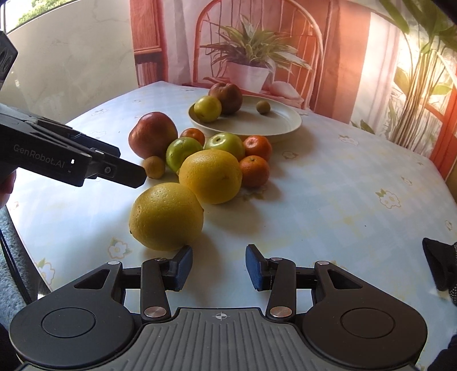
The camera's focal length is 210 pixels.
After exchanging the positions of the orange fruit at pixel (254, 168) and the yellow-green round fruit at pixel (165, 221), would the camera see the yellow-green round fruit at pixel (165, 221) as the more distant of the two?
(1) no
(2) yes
2
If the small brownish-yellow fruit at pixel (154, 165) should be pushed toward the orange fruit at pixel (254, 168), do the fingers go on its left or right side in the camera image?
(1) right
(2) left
2
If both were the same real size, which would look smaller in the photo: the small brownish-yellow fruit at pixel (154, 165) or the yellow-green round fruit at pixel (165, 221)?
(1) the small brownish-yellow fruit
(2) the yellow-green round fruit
1
